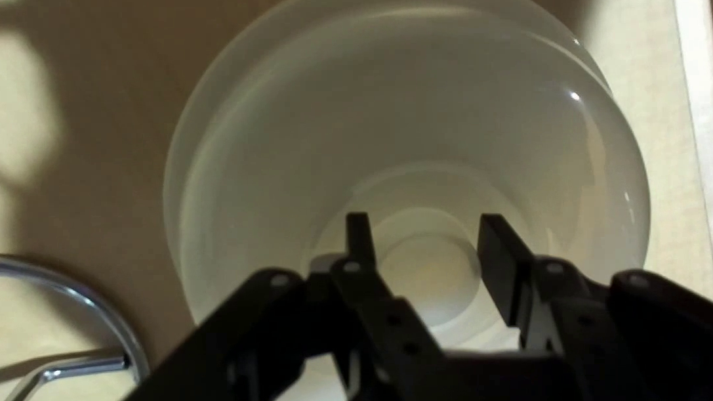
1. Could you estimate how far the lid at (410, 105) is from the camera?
161 mm
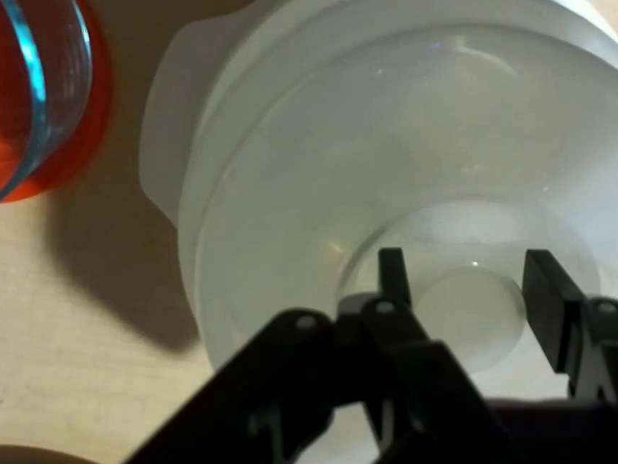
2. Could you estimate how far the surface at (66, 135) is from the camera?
291 mm
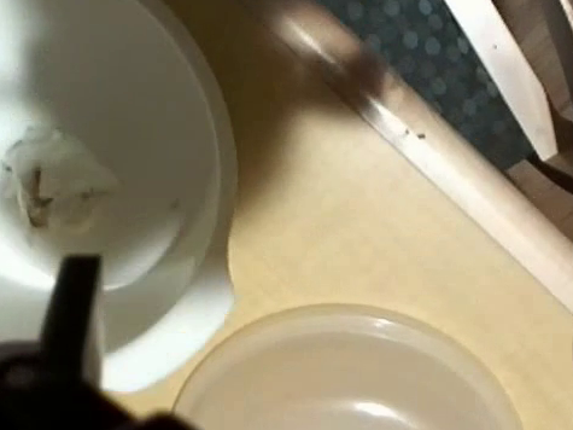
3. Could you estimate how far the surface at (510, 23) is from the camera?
828 mm
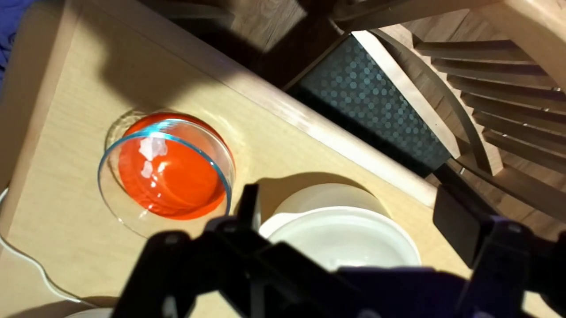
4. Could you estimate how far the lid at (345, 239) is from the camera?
342 mm
